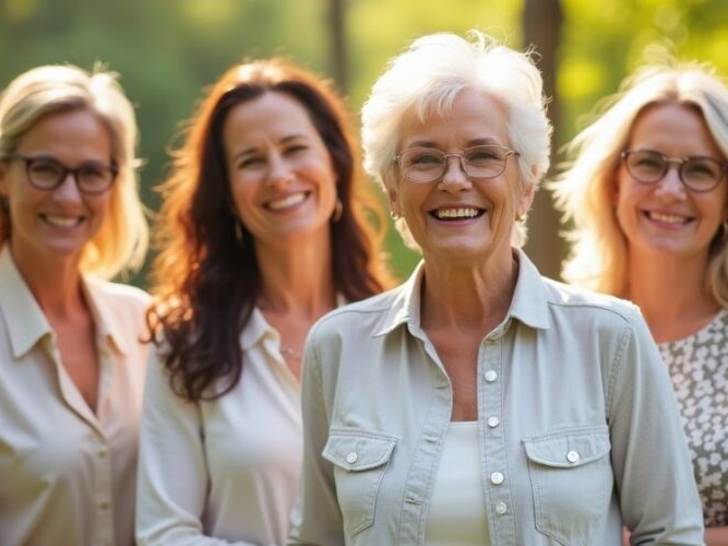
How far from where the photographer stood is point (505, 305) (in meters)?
3.65

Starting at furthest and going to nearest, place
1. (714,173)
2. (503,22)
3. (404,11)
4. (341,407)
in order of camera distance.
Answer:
1. (404,11)
2. (503,22)
3. (714,173)
4. (341,407)

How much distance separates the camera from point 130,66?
116 feet

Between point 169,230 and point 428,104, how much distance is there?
176 centimetres

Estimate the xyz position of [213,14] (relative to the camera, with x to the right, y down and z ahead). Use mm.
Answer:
(-3950, -6786, 38416)

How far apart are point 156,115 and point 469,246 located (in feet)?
105

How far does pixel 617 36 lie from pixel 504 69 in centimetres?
1128

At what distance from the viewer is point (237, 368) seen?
450 centimetres

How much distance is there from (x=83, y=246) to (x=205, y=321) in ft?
2.14

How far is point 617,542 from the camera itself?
3.50m

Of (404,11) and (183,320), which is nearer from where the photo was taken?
(183,320)

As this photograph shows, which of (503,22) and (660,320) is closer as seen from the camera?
(660,320)

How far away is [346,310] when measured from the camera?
377 centimetres

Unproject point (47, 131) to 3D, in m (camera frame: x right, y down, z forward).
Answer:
(-1.05, -0.47, 4.87)

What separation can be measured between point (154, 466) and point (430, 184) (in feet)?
4.61

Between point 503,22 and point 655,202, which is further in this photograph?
point 503,22

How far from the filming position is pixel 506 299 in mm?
3663

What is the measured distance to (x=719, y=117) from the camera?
4.29m

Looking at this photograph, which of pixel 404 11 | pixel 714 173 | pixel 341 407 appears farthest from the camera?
pixel 404 11

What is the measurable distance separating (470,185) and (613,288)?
124 cm

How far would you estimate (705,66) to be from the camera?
15.3ft

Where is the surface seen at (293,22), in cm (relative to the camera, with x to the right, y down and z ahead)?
(-189, -668, 3886)

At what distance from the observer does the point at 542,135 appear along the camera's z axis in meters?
3.59
